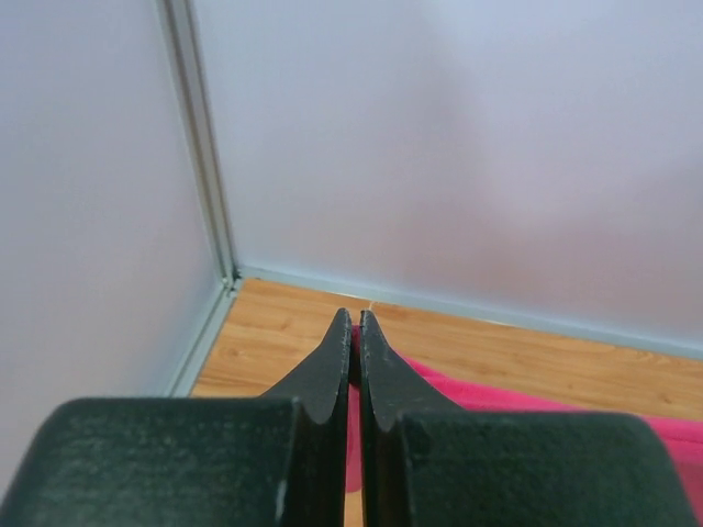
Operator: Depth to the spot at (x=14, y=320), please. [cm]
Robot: 35.5 cm
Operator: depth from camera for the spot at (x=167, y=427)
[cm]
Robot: 3.2 cm
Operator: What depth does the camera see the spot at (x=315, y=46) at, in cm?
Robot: 49.0 cm
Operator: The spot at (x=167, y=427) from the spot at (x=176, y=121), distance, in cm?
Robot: 59.2 cm
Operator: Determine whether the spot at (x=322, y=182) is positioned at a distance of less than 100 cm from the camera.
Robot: Yes
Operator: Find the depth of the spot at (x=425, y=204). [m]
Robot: 0.623 m
